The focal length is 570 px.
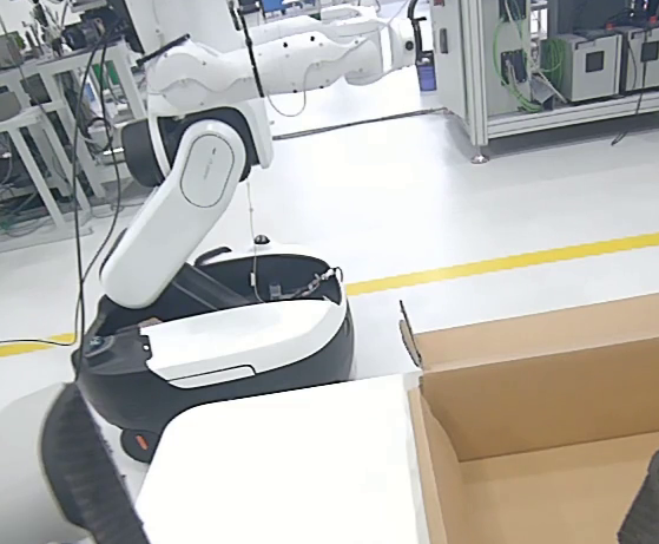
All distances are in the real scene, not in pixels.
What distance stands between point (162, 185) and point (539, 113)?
223.3cm

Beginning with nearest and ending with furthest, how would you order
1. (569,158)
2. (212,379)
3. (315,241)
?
(212,379) → (315,241) → (569,158)

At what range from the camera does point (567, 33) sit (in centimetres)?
306.1

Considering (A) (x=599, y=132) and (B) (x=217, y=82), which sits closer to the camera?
(B) (x=217, y=82)

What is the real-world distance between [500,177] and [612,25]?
3.323 feet

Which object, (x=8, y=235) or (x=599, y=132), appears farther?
(x=8, y=235)

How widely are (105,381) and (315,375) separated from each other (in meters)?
0.491

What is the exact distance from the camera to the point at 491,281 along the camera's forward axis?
6.512 ft

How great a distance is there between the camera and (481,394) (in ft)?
1.152

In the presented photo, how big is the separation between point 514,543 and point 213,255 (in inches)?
61.38

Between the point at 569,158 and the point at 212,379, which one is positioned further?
the point at 569,158

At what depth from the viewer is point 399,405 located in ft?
1.415

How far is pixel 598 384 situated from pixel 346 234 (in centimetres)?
225.7

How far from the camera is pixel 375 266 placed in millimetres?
2281

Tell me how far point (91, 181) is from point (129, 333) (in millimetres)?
2597

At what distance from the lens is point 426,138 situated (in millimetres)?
3505

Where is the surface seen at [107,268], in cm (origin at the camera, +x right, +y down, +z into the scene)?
(-52.6, -0.6, 140.9)

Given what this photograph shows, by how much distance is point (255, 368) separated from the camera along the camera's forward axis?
51.03 inches

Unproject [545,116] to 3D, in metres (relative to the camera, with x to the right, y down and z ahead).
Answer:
(1.067, -0.760, 2.958)

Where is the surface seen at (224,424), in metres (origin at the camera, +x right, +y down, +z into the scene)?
(-0.086, 0.121, 0.449)

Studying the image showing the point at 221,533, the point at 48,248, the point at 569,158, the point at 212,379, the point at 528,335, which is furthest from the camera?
the point at 48,248

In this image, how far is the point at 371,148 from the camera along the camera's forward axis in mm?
3553

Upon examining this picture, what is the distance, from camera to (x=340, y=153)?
355.5cm
